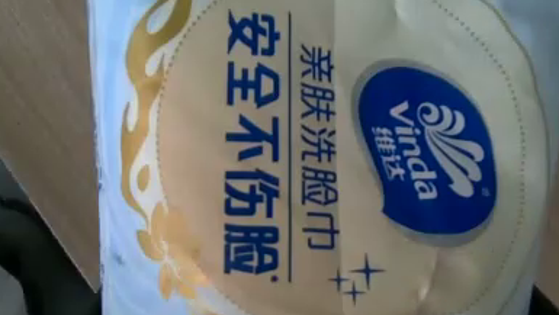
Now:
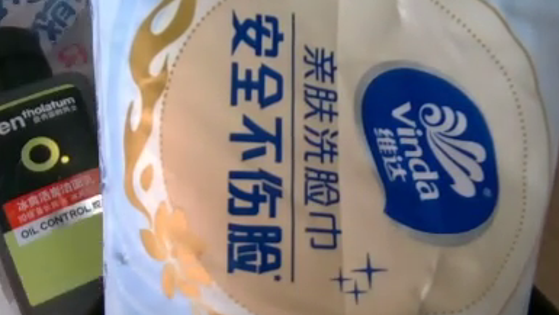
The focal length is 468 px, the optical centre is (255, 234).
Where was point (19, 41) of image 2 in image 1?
out of view
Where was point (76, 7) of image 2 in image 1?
out of view
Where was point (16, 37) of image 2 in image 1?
out of view
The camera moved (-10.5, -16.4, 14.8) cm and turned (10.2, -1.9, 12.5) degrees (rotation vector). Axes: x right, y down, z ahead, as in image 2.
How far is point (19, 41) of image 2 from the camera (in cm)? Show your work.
Same point in image 1: out of view, so can't triangulate
Depth by eye ≈ 21.3 cm
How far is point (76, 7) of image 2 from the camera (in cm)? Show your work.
Same point in image 1: out of view, so can't triangulate
Depth by eye ≈ 22.7 cm
